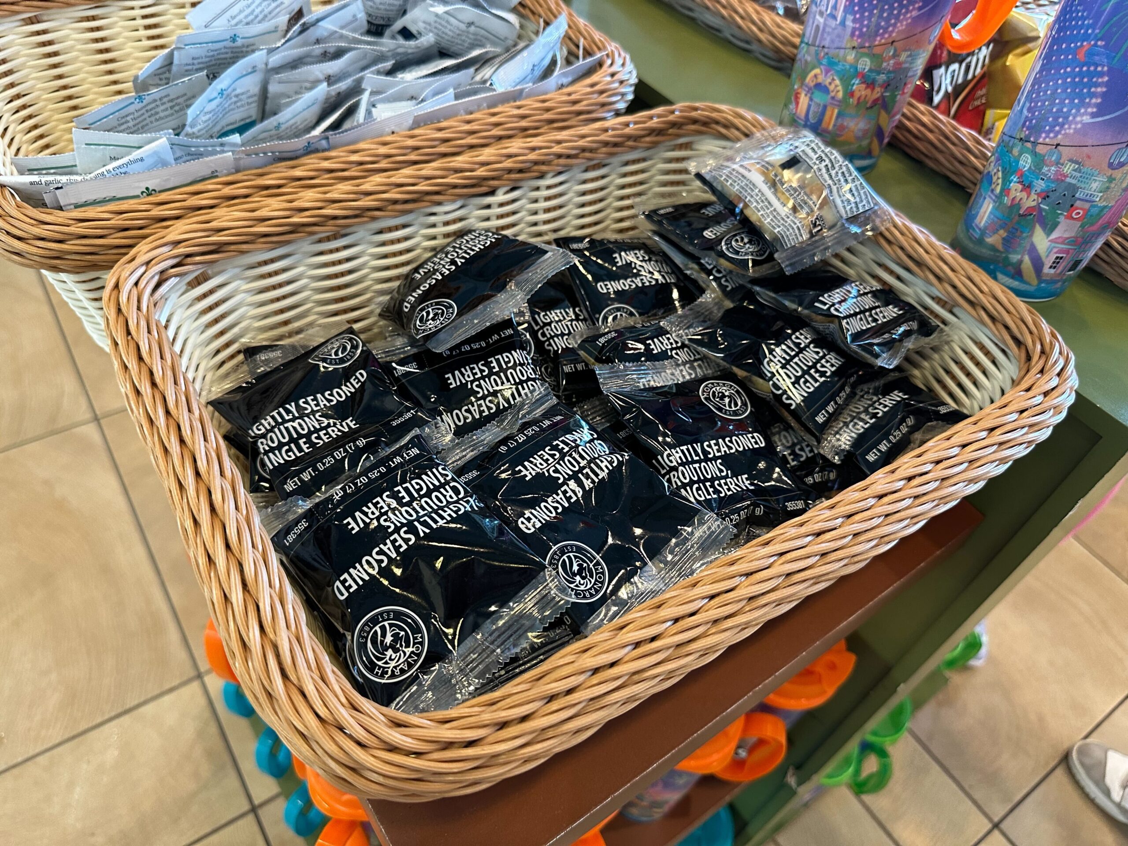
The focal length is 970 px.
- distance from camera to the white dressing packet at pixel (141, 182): 46.3 centimetres
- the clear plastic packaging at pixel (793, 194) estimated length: 9.2 centimetres
